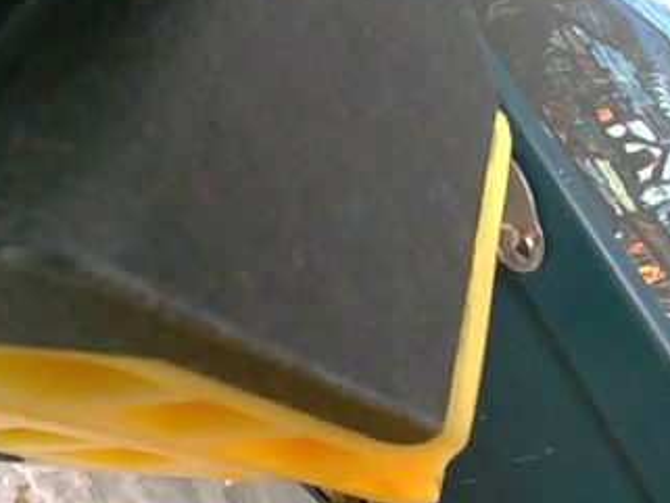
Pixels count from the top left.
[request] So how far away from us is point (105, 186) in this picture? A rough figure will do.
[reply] 31mm.
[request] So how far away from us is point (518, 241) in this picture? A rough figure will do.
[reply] 114mm.
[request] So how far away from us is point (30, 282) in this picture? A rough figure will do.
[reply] 30mm.
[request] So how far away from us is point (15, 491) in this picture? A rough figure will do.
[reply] 128mm.
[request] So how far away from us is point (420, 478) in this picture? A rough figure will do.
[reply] 69mm.
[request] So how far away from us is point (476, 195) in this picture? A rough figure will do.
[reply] 65mm.
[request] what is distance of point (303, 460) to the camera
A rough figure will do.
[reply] 66mm.
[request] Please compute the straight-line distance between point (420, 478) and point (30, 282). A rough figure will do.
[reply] 47mm.
